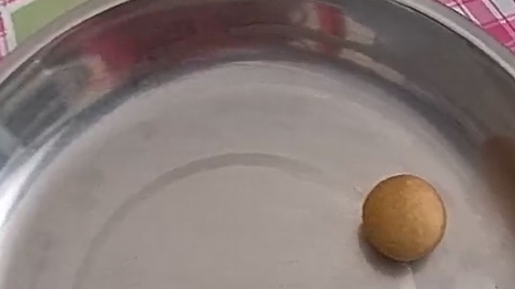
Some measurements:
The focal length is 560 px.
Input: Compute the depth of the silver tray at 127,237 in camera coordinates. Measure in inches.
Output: about 7.5 in
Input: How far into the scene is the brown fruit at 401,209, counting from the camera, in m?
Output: about 0.160 m
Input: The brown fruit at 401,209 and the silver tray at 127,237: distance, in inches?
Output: about 3.6 in
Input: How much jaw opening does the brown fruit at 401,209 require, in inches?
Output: about 1.0 in
